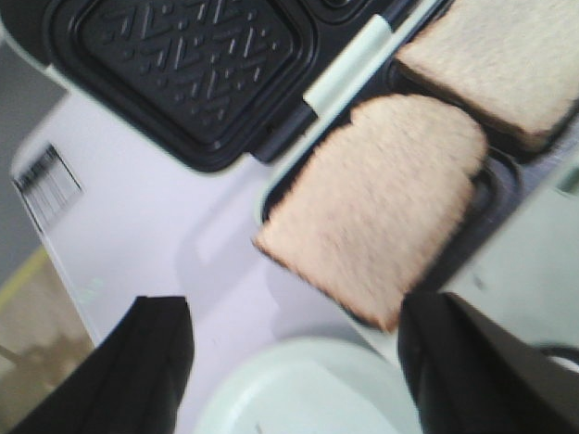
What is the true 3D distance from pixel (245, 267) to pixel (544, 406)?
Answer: approx 12.4 inches
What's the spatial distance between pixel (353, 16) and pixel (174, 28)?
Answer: About 4.9 inches.
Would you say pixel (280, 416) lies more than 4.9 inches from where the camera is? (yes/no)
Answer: Yes.
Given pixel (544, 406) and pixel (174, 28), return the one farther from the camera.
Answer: Pixel (174, 28) is deeper.
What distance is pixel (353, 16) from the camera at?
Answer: It's about 12.2 inches away.
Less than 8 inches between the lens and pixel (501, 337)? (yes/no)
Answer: Yes.
